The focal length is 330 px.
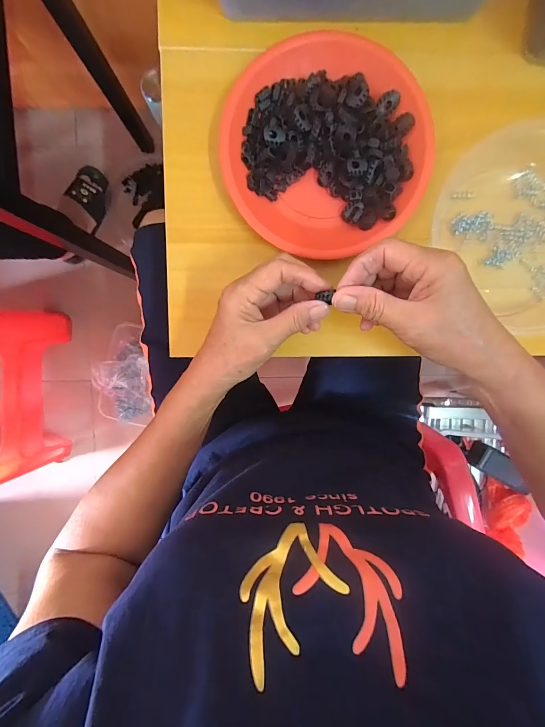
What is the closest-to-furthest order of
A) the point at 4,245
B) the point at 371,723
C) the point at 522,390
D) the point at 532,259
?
the point at 371,723
the point at 522,390
the point at 532,259
the point at 4,245

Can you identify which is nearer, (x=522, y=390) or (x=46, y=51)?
(x=522, y=390)

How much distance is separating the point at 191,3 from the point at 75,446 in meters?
0.92

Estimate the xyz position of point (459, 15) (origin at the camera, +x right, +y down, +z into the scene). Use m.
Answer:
(0.184, -0.343, 0.321)

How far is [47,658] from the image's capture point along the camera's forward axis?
17.8 cm

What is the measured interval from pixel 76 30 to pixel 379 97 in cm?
52.7

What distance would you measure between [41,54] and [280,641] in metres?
1.00

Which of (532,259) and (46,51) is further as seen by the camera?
(46,51)

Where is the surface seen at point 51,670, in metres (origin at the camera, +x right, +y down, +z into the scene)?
(-0.116, 0.161, 0.171)

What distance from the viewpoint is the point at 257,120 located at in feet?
1.02

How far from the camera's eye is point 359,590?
6.63 inches

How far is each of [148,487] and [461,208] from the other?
0.41 m

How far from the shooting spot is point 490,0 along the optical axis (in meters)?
0.32

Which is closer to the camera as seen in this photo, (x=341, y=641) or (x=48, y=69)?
(x=341, y=641)

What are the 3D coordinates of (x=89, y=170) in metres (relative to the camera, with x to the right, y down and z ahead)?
(-0.451, -0.475, 0.804)

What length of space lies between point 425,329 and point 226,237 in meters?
0.22

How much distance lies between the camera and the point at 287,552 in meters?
0.19

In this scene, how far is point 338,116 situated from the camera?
11.86 inches

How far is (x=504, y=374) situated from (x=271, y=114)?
312 millimetres

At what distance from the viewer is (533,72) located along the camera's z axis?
33.1cm

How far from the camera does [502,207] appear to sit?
335 mm

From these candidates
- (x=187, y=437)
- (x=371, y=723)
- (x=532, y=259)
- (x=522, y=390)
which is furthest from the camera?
(x=532, y=259)

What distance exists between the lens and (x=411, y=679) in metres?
0.14
